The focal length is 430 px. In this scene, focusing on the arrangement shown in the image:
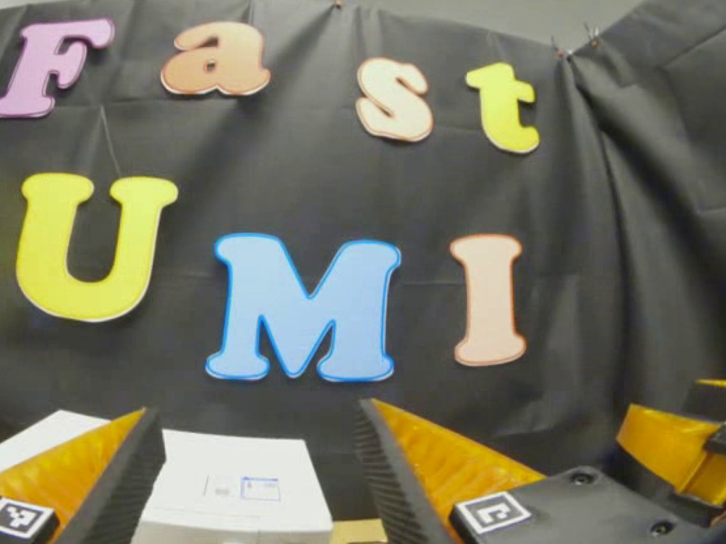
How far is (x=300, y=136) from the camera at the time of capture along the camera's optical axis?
2.731 feet

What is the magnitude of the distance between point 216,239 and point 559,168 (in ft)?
2.858

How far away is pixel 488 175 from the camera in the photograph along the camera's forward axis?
0.940 meters

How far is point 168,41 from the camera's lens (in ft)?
2.575

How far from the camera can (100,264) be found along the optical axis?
0.687 m

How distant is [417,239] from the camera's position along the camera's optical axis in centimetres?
87.6

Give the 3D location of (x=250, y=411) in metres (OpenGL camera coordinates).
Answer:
(-0.201, -0.312, -0.751)

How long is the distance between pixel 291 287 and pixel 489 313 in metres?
0.437

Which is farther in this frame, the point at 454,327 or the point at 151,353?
the point at 454,327

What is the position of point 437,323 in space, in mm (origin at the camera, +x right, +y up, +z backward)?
(159, -124, -867)

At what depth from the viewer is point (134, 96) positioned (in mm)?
749

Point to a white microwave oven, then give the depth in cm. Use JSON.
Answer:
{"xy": [232, 534], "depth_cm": 36.6}

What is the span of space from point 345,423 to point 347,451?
0.072 m

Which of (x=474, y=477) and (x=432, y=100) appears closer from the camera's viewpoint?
(x=474, y=477)

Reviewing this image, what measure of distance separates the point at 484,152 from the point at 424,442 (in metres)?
0.942

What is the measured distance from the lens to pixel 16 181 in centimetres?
64.0

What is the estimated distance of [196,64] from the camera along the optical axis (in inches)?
31.19

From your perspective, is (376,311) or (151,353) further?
(376,311)
